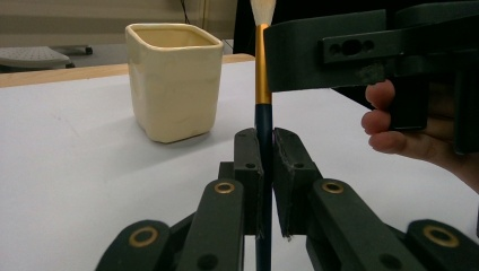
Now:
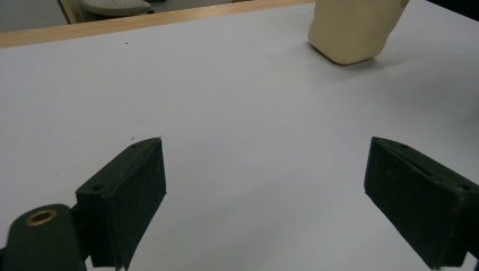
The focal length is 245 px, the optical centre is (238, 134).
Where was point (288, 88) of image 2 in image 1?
[68, 181]
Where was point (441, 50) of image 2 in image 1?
[287, 120]
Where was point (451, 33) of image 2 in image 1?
[304, 101]
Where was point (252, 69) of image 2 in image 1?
[35, 155]
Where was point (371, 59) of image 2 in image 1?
[204, 133]
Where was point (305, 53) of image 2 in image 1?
[126, 130]
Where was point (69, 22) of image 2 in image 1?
out of view
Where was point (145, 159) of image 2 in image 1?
on the gripper
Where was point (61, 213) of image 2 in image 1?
on the gripper
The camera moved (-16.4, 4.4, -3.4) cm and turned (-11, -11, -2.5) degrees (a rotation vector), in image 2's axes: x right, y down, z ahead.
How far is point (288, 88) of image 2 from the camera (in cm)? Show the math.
In image 1: (68, 181)
Lens distortion: small
Corrected for the turn = (68, 181) rotated by (11, 11, 2.5) degrees = (131, 125)
Shift in x = 131 − 288 = -157 px
Pixels from centre = 131 − 238 = -107 px
Depth = (focal length × move right − pixels from centre × move ahead) / shift = (245 × (-16.4) − (-107) × (-3.4)) / (-157) = (-4018 − 363.8) / (-157) = -4381.8 / (-157) = 27.9 cm
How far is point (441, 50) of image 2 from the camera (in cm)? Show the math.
In image 1: (287, 120)
Lens distortion: small
Corrected for the turn = (287, 120) rotated by (11, 11, 2.5) degrees = (343, 73)
Shift in x = 343 − 441 = -98 px
Pixels from centre = 343 − 238 = 105 px
Depth = (focal length × move right − pixels from centre × move ahead) / shift = (245 × (-16.4) − 105 × (-3.4)) / (-98) = (-4018 − (-357)) / (-98) = -3661 / (-98) = 37.4 cm
